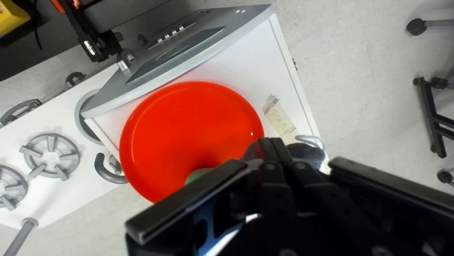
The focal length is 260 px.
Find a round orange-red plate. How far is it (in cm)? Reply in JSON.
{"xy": [193, 127], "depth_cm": 33.2}
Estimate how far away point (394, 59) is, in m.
1.293
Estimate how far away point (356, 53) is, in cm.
123.9
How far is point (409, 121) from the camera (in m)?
1.484
